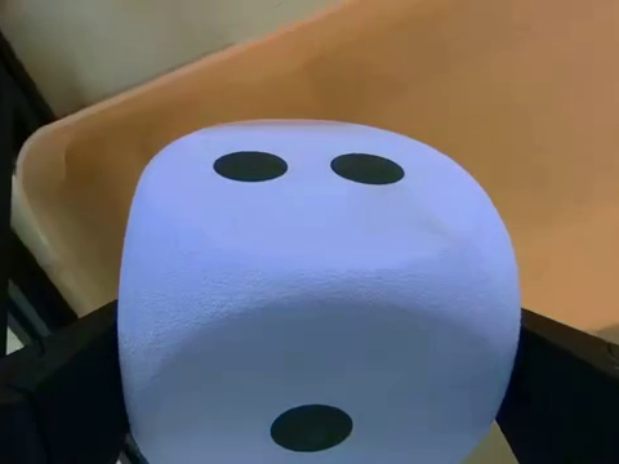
The purple die at pixel column 321, row 297 appears at a camera distance of 7.0 centimeters.
The left-right offset of the tray at pixel column 573, row 154 with respect to the end effector is 11.6 centimeters right.
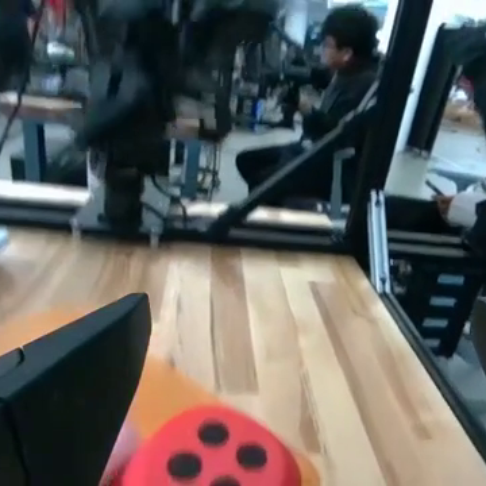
The magenta die at pixel column 213, row 452 appears at a camera distance of 25.8 centimeters.
The left-right offset of the magenta die at pixel column 213, row 452 with respect to the end effector is 4.5 centimeters left.
